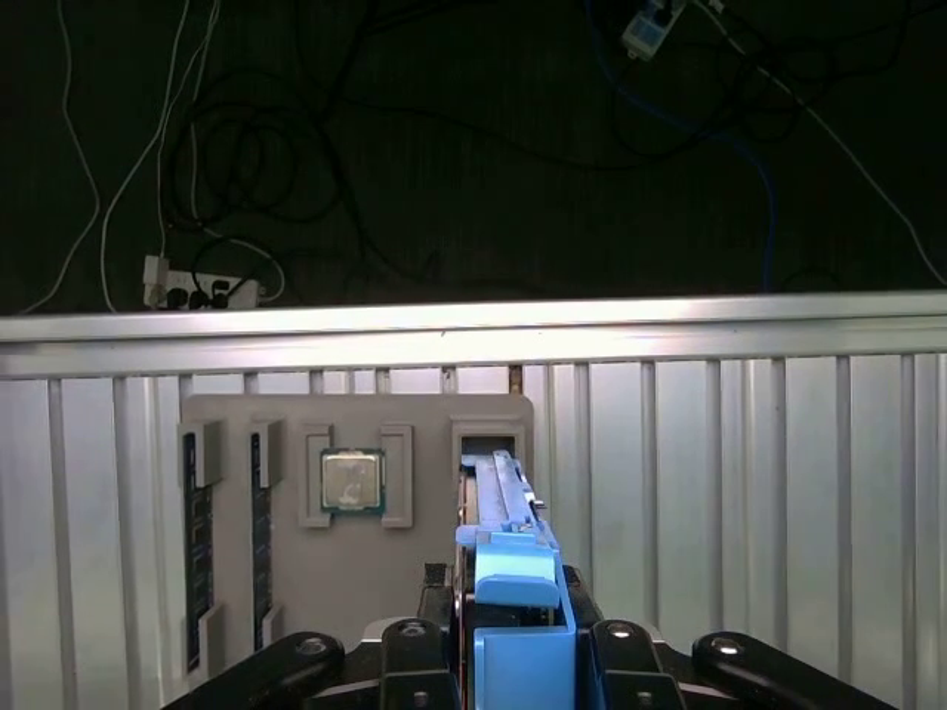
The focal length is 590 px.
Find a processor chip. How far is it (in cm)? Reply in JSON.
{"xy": [352, 481], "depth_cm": 33.4}
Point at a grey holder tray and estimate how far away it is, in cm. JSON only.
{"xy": [400, 562], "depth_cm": 34.7}
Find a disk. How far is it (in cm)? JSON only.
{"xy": [497, 496], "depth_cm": 19.4}
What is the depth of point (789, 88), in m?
1.173
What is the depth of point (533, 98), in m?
1.170
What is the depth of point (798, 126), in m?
1.178
